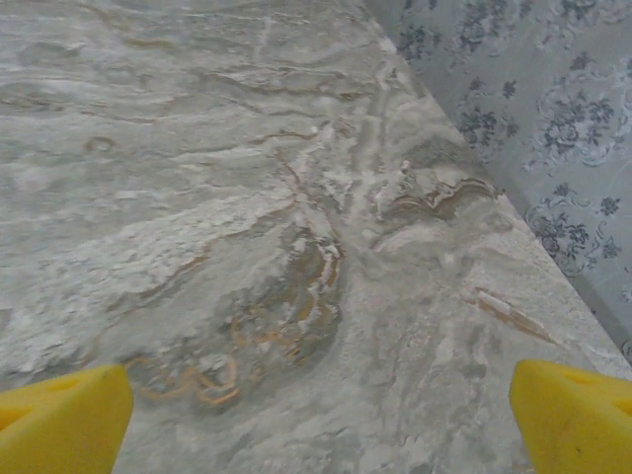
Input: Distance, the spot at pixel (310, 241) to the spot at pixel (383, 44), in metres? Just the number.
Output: 0.193
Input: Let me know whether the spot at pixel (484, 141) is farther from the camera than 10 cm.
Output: yes
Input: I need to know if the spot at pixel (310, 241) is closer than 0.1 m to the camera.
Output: no
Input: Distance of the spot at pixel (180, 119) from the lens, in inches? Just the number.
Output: 8.7
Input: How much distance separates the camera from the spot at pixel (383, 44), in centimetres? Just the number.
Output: 30.3
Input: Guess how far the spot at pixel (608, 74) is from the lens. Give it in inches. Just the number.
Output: 9.8
